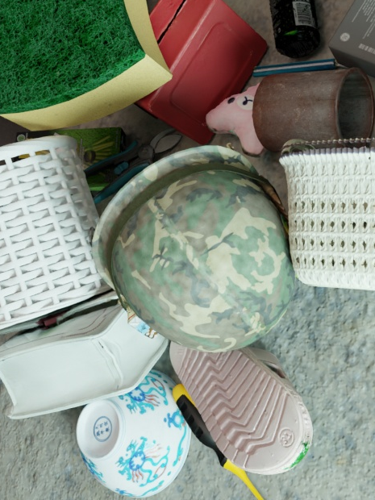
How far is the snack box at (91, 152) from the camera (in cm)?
99.5
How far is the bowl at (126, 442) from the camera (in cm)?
83.1
